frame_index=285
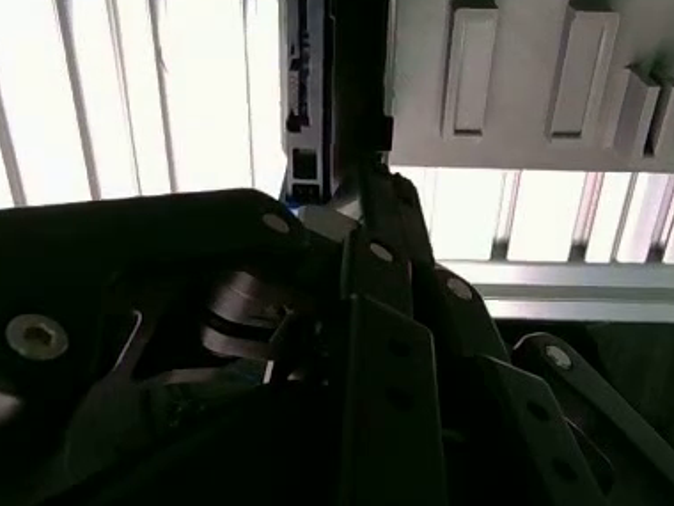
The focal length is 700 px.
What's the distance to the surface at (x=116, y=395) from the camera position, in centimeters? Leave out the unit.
8.9
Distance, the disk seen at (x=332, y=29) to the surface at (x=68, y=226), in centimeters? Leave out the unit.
7.8
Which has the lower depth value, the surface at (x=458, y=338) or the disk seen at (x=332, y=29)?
surface at (x=458, y=338)
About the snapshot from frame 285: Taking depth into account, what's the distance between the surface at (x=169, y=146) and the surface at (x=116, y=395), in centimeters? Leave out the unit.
25.5
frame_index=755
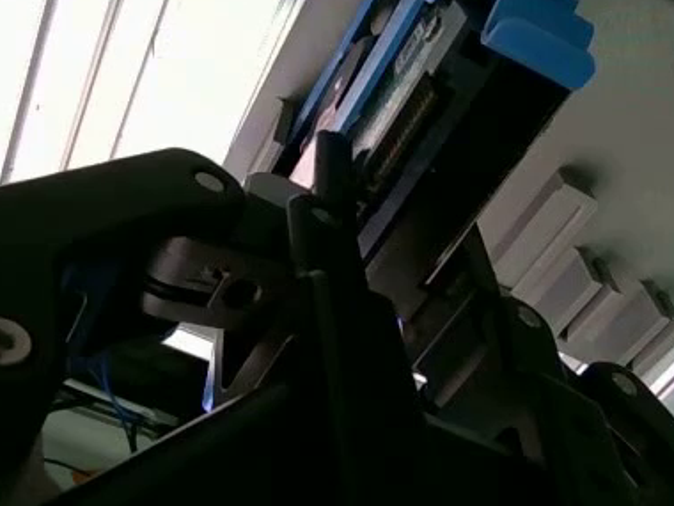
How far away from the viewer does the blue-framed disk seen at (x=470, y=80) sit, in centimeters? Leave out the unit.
12.7
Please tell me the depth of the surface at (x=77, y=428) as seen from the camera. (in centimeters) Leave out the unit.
131.1
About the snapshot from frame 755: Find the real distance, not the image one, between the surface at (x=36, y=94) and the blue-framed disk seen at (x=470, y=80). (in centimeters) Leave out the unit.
20.9
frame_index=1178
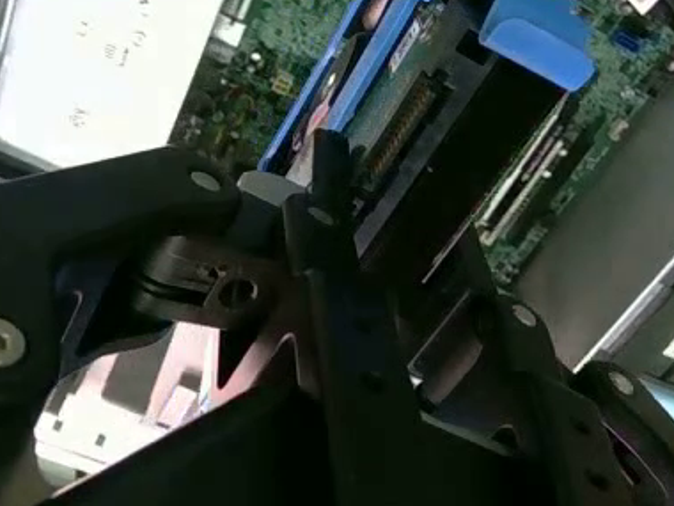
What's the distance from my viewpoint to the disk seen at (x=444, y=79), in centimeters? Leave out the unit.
13.0
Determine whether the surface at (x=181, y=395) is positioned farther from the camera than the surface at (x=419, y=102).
yep
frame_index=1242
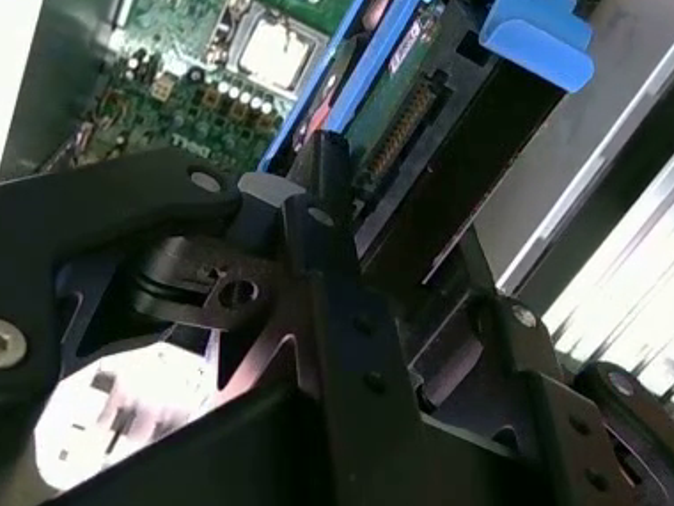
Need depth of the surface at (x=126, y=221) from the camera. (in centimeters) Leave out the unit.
9.4
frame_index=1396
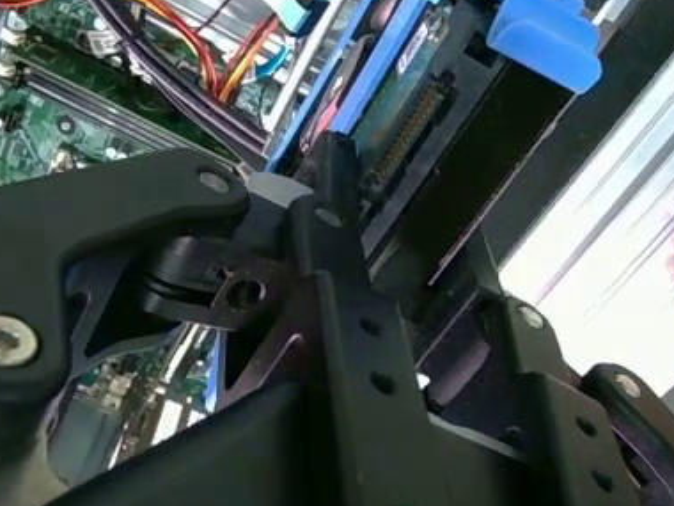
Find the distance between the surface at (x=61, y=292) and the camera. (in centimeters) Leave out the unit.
7.8
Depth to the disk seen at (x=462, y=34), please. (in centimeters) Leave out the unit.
12.7
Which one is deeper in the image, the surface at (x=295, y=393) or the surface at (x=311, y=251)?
surface at (x=311, y=251)
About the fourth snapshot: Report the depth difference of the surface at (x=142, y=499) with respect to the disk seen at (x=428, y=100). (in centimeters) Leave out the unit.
-6.9
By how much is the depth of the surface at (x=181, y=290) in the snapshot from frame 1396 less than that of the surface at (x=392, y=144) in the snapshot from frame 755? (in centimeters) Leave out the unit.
2.1
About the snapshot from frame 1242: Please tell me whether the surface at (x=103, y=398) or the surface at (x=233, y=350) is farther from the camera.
surface at (x=103, y=398)
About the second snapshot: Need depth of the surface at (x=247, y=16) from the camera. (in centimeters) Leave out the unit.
25.8
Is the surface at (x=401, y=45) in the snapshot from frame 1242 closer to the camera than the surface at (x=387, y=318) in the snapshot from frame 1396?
nope
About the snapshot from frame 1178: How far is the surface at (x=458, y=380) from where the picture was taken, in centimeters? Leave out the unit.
12.4
